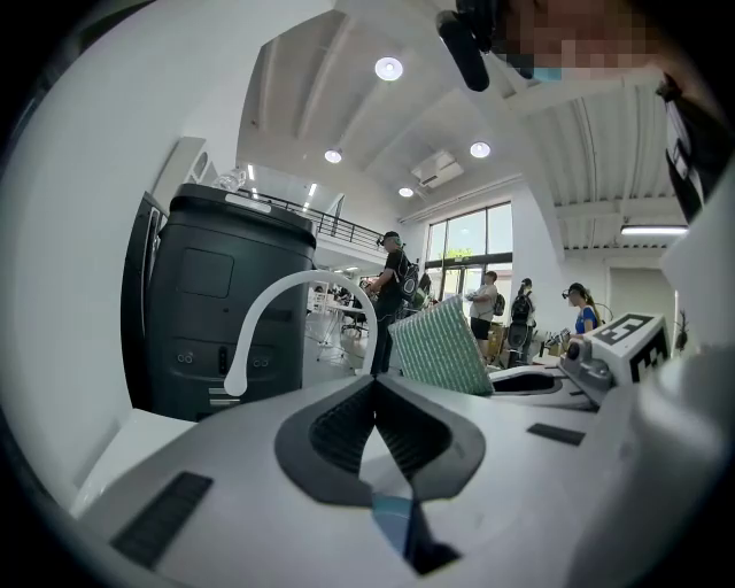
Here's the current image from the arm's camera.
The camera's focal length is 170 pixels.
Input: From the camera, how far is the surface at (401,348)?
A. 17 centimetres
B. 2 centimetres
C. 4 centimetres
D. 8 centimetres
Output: A. 17 centimetres
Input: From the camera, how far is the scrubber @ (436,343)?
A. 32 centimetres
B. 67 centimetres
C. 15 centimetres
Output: C. 15 centimetres
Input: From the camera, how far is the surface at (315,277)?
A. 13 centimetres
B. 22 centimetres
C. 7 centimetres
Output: B. 22 centimetres
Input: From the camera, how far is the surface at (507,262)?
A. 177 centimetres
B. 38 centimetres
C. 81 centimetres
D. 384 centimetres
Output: D. 384 centimetres
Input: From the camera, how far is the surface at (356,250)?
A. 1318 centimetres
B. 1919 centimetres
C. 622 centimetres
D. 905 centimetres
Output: C. 622 centimetres
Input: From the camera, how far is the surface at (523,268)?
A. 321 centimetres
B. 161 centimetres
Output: A. 321 centimetres
